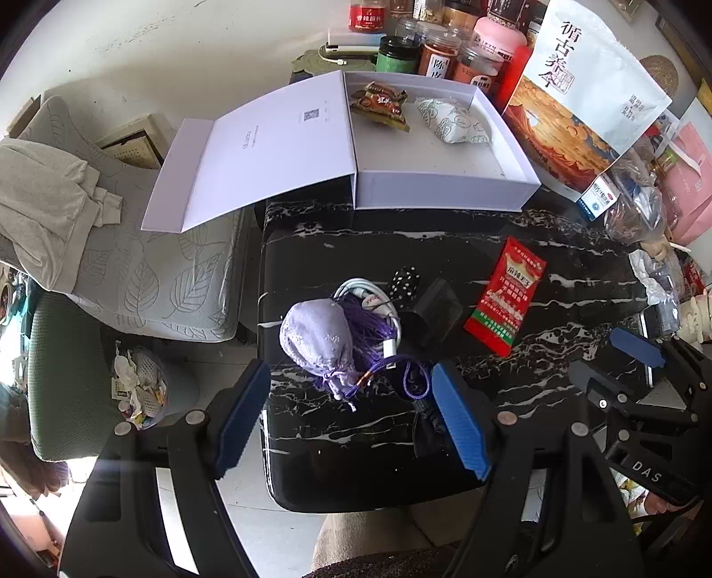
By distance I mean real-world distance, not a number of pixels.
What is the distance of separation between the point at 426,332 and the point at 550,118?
39.2 centimetres

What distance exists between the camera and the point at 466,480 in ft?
0.695

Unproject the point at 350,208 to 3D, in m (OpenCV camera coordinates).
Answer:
(-0.002, -0.105, 0.332)

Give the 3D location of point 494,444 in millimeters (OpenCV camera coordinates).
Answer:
(41, 44, 61)

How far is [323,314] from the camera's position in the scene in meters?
0.235

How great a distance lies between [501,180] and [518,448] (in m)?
0.311

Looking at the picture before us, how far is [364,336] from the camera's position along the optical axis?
249 millimetres

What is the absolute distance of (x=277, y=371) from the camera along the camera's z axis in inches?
10.42

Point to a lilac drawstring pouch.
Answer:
(318,338)

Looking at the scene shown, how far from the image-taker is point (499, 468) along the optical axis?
50mm

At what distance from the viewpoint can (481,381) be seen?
10.12 inches

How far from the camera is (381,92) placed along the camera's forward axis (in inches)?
13.65

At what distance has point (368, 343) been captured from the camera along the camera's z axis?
0.248m

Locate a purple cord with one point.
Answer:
[412, 376]

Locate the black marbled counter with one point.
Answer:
(556, 249)

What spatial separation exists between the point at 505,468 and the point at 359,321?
0.205m

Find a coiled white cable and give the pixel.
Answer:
[378, 296]

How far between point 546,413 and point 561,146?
38.8 cm
